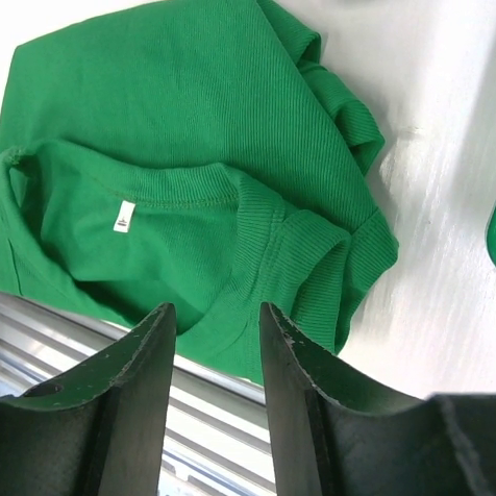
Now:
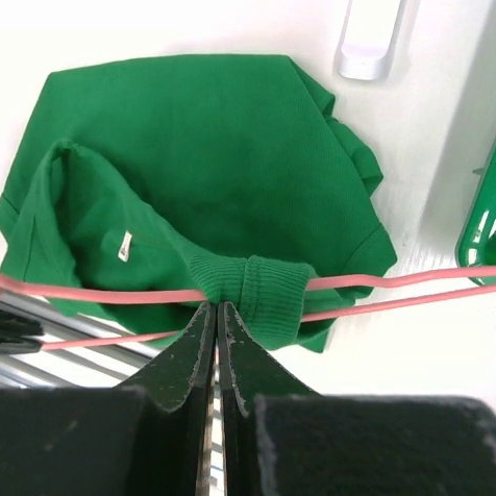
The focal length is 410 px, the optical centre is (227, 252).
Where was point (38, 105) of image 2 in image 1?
[9, 89]
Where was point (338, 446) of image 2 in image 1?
on the gripper
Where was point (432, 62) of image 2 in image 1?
out of view
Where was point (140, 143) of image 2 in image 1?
[100, 119]
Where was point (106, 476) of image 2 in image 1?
on the gripper
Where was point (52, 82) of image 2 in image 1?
[18, 57]
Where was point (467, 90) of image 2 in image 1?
out of view
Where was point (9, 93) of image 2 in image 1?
out of view
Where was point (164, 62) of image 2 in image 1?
[117, 16]
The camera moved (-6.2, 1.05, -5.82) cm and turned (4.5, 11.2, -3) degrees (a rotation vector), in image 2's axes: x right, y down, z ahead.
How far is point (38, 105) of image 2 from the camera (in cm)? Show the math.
Same point in image 1: (9, 89)
Lens distortion: small
Without the rotation = (9, 89) rotated by (-4.5, -11.2, 3) degrees = (-88, 92)
Parallax in x = -88 - 38 = -126 px
Pixels from centre = -88 - 227 = -315 px
Depth = (focal length × move right - pixels from centre × move ahead) / parallax = (410 × (-6.2) - (-315) × (-5.82)) / (-126) = (-2542 - 1833.3) / (-126) = -4375.3 / (-126) = 34.7 cm
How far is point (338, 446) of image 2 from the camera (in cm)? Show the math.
Same point in image 1: it moves with the camera, so can't triangulate
Estimated depth ≈ 3.1 cm
